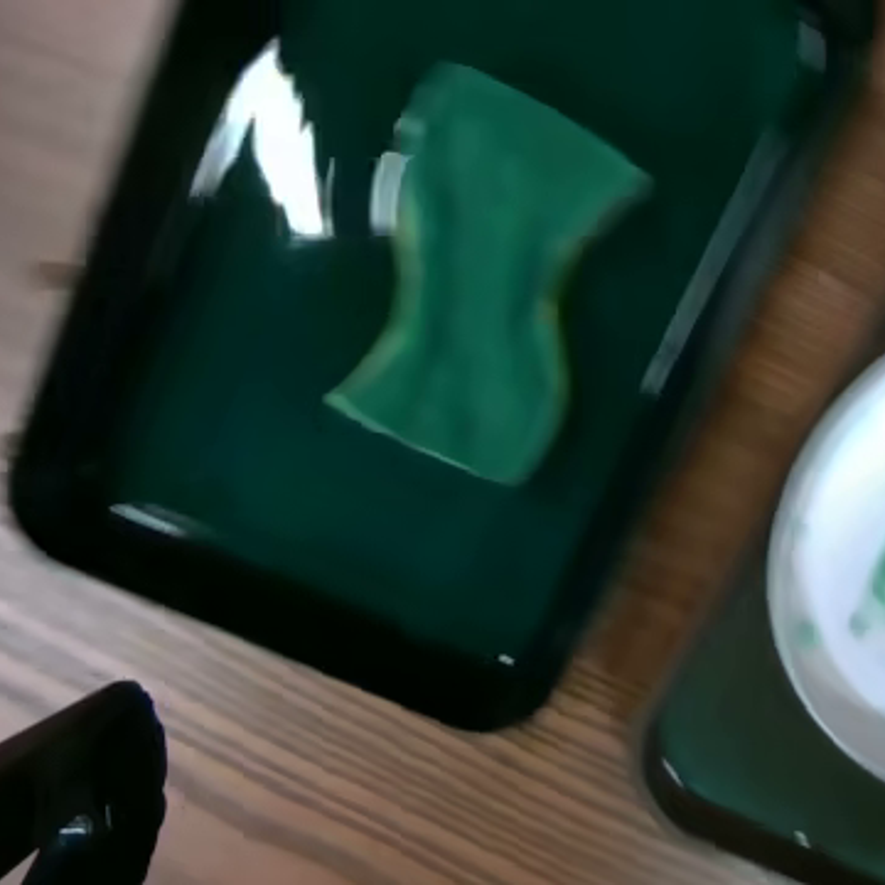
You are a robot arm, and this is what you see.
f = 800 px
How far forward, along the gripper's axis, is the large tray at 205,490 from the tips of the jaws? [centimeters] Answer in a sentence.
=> Ignoring sideways offset, the large tray at 205,490 is ahead of the fingertips along the gripper's axis by 18 centimeters.
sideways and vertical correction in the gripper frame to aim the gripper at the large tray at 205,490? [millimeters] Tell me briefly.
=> Shift 127 millimeters to the left and 68 millimeters down.
